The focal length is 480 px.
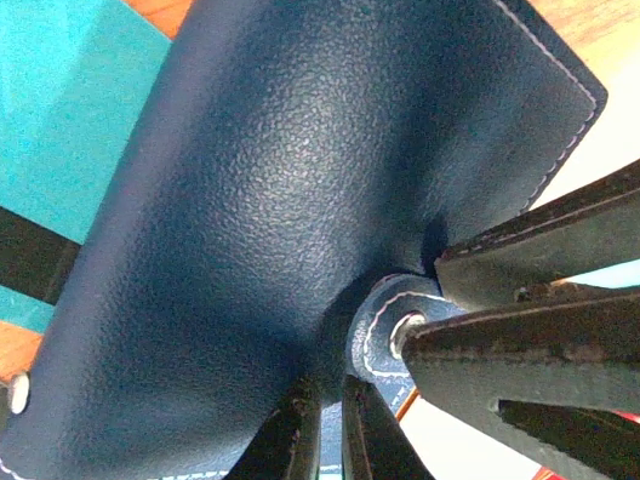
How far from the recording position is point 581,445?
68 millimetres

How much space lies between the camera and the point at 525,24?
7.4 cm

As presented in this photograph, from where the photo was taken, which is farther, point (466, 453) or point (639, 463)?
point (466, 453)

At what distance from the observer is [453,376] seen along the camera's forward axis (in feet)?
0.23

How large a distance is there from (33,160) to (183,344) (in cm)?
3.5

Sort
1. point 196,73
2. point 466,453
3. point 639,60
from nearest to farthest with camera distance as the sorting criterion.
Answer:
point 196,73 < point 639,60 < point 466,453

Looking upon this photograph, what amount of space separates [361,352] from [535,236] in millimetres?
35

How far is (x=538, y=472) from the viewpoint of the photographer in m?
0.19

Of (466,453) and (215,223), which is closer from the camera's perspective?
(215,223)

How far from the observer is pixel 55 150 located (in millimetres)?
70

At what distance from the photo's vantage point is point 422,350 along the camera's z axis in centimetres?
7.3

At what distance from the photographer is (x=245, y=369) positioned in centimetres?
8.2

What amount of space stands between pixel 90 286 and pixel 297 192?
0.03 meters

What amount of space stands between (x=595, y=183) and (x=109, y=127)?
0.07 meters

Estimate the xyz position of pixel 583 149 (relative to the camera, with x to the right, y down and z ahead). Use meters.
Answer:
(0.065, -0.022, 0.116)

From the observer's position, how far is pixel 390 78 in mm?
68

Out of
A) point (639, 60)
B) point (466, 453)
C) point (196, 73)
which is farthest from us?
point (466, 453)

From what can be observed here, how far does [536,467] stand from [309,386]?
141mm

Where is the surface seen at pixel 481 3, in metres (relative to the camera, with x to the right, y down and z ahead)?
(0.024, -0.035, 0.069)

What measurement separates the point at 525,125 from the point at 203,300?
0.06m

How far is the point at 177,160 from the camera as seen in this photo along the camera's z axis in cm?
6.3

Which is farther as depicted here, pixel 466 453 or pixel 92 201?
pixel 466 453

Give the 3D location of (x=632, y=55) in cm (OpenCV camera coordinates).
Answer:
(7.3, -4.3, 10.8)
